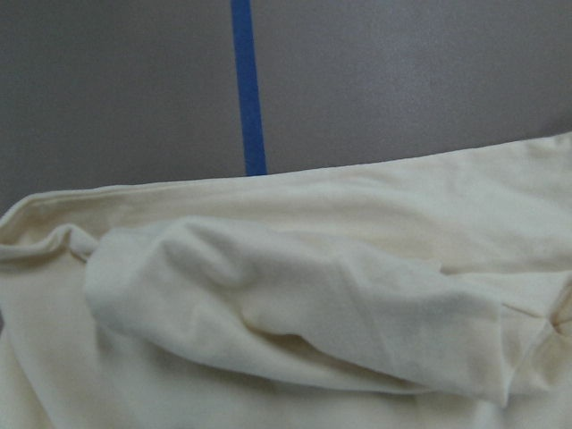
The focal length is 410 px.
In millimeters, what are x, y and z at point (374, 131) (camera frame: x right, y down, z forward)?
(42, -39, 200)

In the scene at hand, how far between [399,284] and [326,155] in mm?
77

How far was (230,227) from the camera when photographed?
152 millimetres

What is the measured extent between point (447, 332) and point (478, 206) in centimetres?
6.5

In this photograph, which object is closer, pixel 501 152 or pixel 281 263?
pixel 281 263

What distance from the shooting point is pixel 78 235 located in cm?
18.2

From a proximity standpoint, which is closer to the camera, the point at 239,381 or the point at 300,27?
the point at 239,381

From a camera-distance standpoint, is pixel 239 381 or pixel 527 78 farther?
pixel 527 78

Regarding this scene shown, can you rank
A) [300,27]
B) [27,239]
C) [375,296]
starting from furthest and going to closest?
[300,27] → [27,239] → [375,296]

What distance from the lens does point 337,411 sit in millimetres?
167

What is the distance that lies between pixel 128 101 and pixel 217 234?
101mm

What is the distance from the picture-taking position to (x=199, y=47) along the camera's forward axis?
209mm

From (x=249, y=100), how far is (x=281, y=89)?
0.054 ft

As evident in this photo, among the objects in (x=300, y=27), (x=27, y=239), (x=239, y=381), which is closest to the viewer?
(x=239, y=381)

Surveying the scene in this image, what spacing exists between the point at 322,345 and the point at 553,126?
6.02 inches

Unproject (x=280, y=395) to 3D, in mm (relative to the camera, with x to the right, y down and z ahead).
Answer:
(-3, 74, 168)

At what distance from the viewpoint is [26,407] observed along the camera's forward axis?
167mm

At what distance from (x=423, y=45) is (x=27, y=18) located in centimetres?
20.4

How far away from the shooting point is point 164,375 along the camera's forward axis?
0.166 metres

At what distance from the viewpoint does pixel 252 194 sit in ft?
0.614

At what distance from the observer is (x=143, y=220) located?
194 mm

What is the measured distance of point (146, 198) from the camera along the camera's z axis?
194mm

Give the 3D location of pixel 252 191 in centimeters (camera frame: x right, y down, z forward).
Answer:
(-1.6, -1.0, 18.7)
